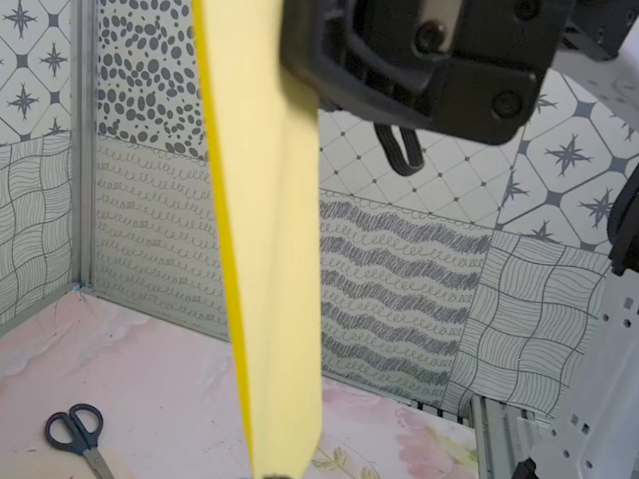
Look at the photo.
How far off is the spot at <157, 337> from the spot at <509, 310>? (in centimetres)
I'd say 55.2 cm.
Okay, how far behind the spot at <4, 356> does the spot at <69, 195> sit? (in centimetres)
18.6 cm behind.
Please determine how far apart the spot at <124, 404> and the spot at <604, 460> are. (in centimetres)
Around 54.2 cm.
Determine the distance from the spot at <4, 356> to the spot at <462, 39>. (in centimetres)
Estimated: 76.8 cm.
